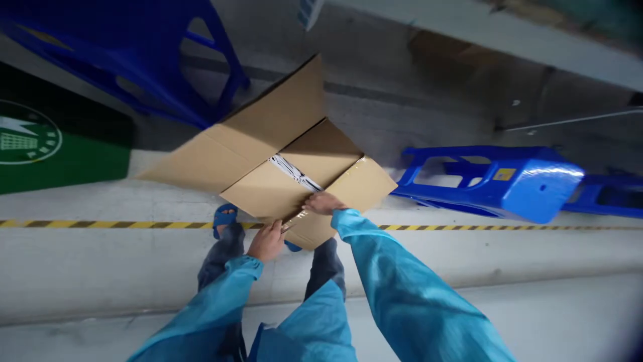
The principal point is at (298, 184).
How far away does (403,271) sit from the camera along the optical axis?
22.1cm

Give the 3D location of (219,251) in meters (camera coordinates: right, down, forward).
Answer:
(-0.244, 0.273, 0.479)

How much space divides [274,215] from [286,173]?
210mm

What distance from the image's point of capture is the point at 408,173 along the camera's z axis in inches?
31.15

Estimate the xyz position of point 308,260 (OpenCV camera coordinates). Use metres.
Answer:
(0.057, 0.600, 0.924)

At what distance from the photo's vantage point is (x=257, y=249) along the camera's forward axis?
0.35 m

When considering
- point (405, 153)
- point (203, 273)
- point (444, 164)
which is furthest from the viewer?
point (444, 164)

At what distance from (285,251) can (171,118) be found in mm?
932

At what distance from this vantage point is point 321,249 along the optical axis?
0.68 metres

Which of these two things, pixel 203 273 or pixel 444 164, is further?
pixel 444 164

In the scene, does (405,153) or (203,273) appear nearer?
(203,273)

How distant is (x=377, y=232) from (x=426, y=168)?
3.114 feet

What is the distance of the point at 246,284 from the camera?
0.27 meters

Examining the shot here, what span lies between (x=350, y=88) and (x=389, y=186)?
0.66 meters

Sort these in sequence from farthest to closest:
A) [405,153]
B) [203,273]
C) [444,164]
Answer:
[444,164] → [405,153] → [203,273]

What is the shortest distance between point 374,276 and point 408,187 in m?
0.69

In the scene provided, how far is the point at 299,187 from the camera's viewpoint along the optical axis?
58.1 centimetres

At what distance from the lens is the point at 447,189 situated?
65.5 cm

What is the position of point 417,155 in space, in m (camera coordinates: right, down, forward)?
(0.608, -0.194, 0.800)

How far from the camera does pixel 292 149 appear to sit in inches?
21.88

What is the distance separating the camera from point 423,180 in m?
0.94

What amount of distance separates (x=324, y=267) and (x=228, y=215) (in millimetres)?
516
